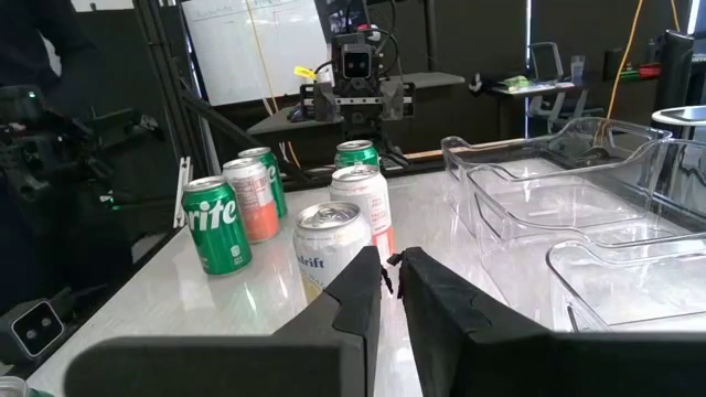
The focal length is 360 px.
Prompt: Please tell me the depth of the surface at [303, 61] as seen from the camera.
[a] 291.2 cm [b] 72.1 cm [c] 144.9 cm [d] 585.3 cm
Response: [a]

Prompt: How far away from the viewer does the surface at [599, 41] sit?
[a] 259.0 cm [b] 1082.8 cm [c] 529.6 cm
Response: [a]

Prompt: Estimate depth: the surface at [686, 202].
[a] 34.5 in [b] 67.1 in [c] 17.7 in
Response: [c]

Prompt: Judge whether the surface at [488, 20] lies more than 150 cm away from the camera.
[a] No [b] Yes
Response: [b]

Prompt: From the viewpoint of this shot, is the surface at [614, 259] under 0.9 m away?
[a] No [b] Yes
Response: [b]

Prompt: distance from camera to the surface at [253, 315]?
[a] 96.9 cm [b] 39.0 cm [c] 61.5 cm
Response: [b]

